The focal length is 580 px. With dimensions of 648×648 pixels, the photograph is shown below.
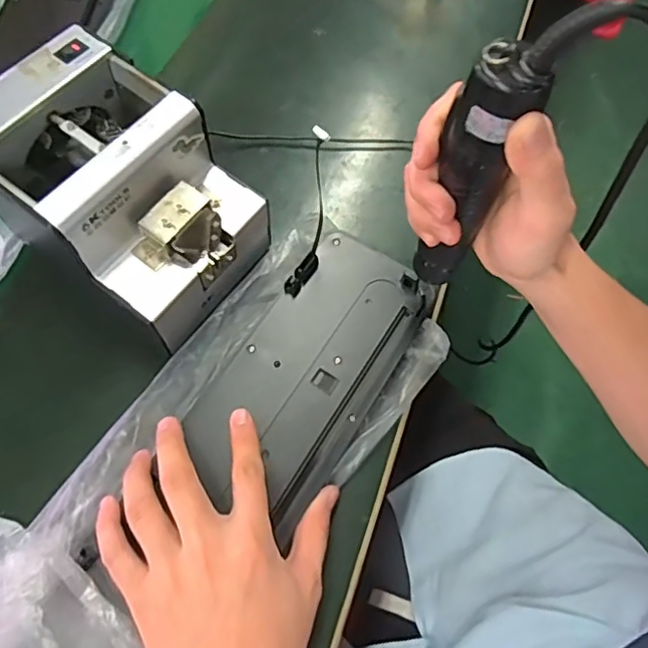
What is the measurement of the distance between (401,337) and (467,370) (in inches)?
27.51

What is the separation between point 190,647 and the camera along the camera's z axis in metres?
0.356

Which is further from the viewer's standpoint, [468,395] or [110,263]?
[468,395]

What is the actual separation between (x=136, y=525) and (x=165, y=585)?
1.57 inches

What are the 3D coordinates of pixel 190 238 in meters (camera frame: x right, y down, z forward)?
(-0.094, -0.062, 0.406)

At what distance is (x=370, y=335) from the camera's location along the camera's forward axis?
464 mm

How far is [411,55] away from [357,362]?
0.371m

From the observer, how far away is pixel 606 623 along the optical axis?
1.473 feet

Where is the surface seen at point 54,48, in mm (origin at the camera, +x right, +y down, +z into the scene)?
(-189, -194, 388)

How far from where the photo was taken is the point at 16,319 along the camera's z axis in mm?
480

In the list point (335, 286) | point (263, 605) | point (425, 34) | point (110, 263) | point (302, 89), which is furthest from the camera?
point (425, 34)

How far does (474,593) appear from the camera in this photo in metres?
0.503

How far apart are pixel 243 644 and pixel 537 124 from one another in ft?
1.058

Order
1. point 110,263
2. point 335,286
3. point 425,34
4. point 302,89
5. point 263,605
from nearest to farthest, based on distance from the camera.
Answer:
1. point 263,605
2. point 110,263
3. point 335,286
4. point 302,89
5. point 425,34

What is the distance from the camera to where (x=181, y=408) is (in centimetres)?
45.7

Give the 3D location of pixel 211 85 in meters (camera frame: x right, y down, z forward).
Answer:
(-0.113, -0.240, 0.557)

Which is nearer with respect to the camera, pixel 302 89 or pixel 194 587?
pixel 194 587

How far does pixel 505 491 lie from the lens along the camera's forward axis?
0.558 metres

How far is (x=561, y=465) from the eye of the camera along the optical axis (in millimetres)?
1110

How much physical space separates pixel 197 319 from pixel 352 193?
186mm

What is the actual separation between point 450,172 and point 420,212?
3.4 centimetres

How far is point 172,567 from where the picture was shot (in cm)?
37.1

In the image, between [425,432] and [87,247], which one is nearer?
[87,247]
